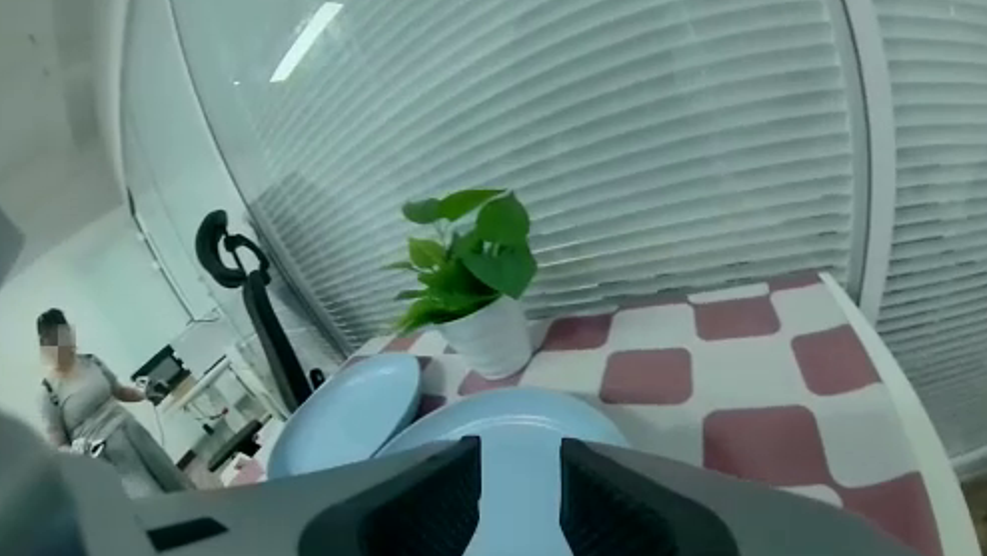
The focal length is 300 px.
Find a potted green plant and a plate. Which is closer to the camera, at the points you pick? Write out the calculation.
Potted green plant: pixel (476, 271), depth ≈ 23.3 cm
Plate: pixel (364, 405), depth ≈ 39.0 cm
Compare the depths: 23.3 < 39.0
Answer: potted green plant
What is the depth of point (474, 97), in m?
0.321
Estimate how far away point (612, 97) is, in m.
0.273
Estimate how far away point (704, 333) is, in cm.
27.0
